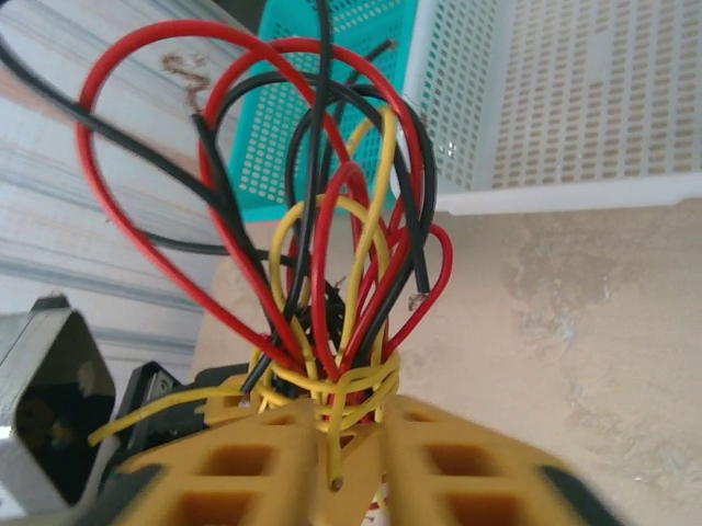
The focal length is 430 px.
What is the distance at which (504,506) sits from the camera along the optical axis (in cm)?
6.0

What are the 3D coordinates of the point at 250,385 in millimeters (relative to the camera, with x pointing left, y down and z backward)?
(31, 40, -138)

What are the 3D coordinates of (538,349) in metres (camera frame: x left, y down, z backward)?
(-0.159, 0.074, -0.361)

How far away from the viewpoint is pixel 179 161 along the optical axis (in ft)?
2.370

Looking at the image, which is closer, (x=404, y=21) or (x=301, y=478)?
(x=301, y=478)

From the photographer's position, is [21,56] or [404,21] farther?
[21,56]

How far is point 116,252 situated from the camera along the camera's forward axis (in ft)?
2.160

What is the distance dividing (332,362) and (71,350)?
0.074m

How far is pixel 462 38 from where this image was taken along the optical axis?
1.390 feet

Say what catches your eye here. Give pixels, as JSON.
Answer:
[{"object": "cables", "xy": [329, 274]}]

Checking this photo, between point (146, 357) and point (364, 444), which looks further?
point (146, 357)

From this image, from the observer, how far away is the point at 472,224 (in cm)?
42.9

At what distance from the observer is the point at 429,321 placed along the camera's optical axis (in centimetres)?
43.3

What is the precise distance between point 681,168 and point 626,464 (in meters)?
0.221

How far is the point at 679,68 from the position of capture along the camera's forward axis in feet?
1.110

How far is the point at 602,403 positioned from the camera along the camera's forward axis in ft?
1.055

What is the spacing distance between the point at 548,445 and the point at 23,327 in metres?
0.355
